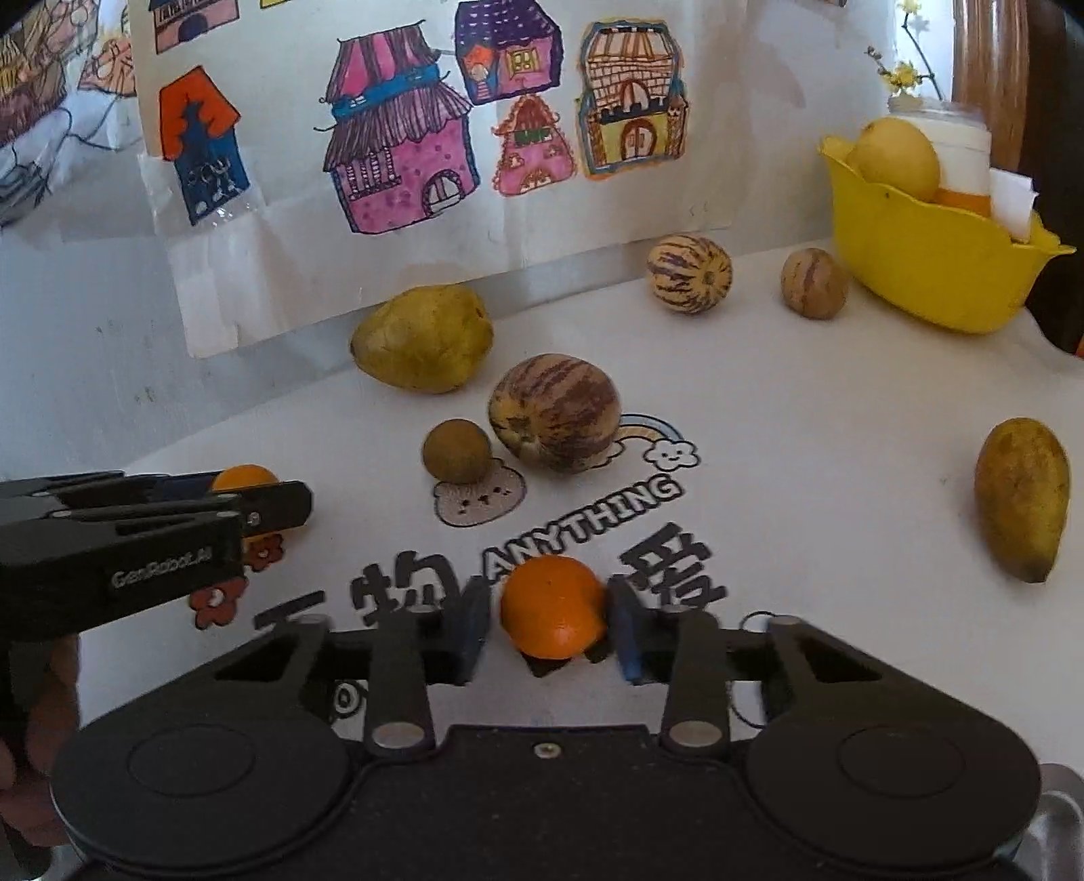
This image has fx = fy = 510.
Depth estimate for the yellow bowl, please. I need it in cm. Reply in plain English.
The depth of the yellow bowl is 22.3 centimetres.

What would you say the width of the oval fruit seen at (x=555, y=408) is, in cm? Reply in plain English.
For the oval fruit seen at (x=555, y=408), the width is 5.2 centimetres.

